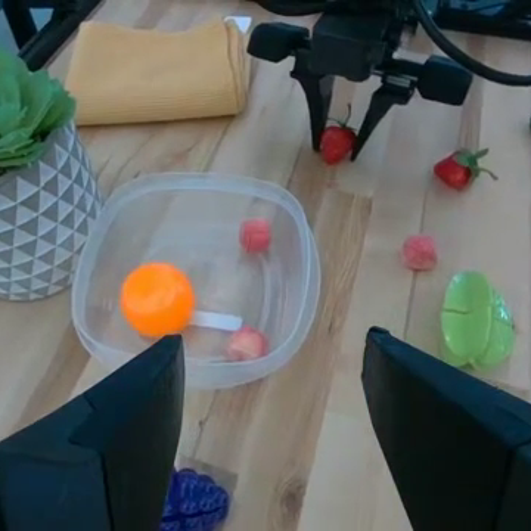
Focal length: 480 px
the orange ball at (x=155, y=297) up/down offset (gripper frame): 7.5 centimeters down
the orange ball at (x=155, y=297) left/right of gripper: left
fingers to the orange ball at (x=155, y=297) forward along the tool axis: 20.7 centimeters
